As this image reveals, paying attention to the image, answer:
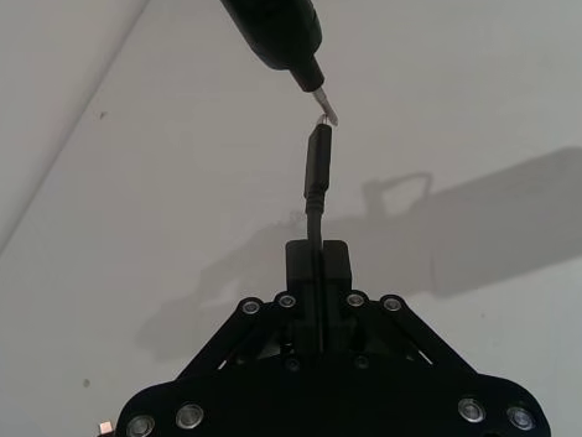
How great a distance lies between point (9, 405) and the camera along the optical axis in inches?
13.57

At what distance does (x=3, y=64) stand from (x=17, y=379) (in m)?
0.318

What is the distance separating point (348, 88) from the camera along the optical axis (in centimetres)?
38.4

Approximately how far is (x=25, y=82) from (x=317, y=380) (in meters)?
0.526

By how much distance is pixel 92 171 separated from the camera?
473mm

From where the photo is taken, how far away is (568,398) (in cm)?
22.9

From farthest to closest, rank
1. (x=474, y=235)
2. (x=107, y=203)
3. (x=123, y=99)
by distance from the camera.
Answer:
(x=123, y=99)
(x=107, y=203)
(x=474, y=235)

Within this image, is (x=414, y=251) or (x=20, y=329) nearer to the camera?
(x=414, y=251)

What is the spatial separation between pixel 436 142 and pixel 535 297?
12.0 cm

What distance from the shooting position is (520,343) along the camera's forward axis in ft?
0.813

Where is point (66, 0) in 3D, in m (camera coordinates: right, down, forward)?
(-0.256, -0.248, 0.542)

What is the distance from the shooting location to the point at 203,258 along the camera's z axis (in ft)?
1.148

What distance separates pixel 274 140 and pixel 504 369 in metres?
0.230

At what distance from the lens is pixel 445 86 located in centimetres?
34.7

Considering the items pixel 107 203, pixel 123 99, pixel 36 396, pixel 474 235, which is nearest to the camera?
pixel 474 235

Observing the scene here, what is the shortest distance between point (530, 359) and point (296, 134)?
8.81 inches

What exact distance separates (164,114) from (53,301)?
19.7cm

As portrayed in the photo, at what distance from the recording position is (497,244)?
27.7cm

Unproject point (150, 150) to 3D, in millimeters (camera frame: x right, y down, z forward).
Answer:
(-130, -63, 450)

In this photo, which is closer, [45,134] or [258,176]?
[258,176]

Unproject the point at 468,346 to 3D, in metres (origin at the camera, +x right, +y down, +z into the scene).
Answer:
(0.093, 0.067, 0.257)

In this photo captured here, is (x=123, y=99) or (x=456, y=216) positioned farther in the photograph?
(x=123, y=99)

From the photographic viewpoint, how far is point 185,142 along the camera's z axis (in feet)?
1.417
